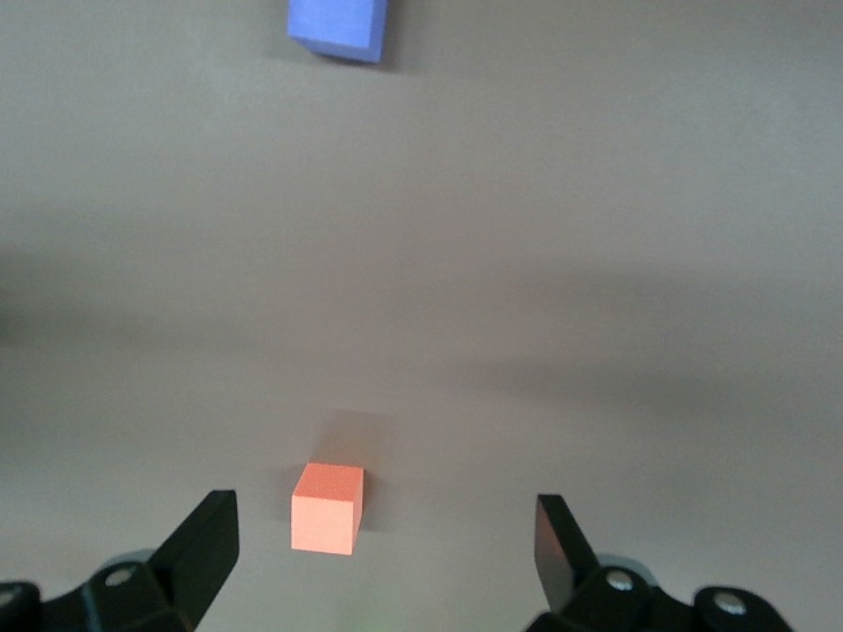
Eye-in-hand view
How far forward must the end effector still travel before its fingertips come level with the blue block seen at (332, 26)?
Estimated 230 millimetres.
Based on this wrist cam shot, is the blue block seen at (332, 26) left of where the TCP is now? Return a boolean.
True
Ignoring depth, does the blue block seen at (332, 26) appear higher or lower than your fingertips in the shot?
In the shot, the blue block seen at (332, 26) appears higher than the fingertips.
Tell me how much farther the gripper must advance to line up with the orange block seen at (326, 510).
309 millimetres or so.
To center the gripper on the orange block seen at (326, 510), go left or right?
Left!
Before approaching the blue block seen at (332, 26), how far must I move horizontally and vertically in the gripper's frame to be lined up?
It's 53 millimetres left and 244 millimetres up in the gripper's frame.
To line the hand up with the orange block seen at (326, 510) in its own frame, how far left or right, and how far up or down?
You'd move 81 millimetres left and 162 millimetres down.
